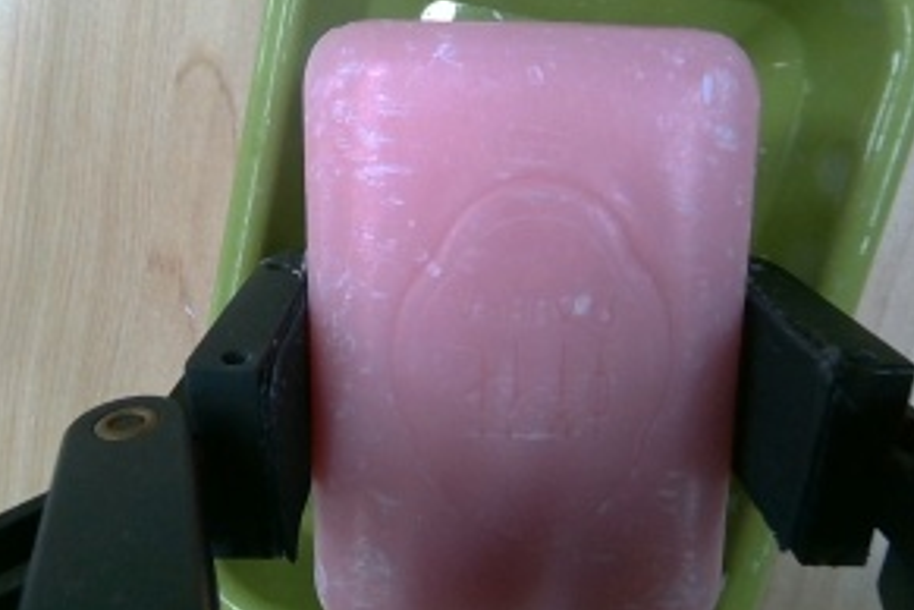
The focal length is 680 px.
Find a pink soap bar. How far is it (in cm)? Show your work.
Position in the image: (529, 152)
Edges: (312, 333), (739, 333)
Size in pixels = 739 − 312 = 427 px
Real size ≈ 4.3 cm
Distance from the camera = focal length × real size / size in pixels = 680 × 4.3 / 427 = 6.8 cm
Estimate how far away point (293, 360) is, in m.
0.068
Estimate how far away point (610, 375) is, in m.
0.066
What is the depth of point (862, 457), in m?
0.060
